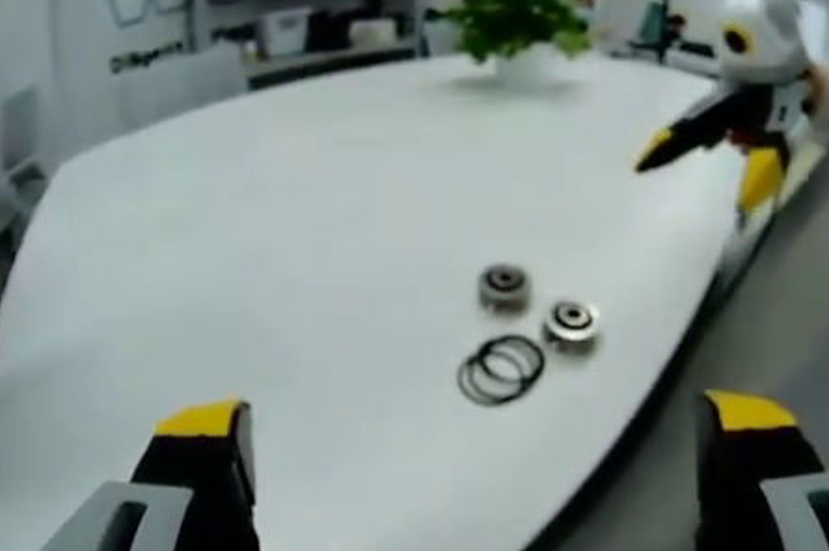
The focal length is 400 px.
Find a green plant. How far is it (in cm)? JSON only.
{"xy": [507, 15], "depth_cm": 83.2}
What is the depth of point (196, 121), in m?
0.835
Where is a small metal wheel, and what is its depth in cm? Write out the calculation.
Location: (507, 285)
Edges: (479, 289), (530, 289)
Size in the image = 530 - 479 = 51 px
Physical size ≈ 3.8 cm
Distance from the camera = focal length · physical size / size in the image = 400 · 3.8 / 51 = 29.8 cm
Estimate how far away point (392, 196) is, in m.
0.465
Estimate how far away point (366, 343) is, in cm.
27.0
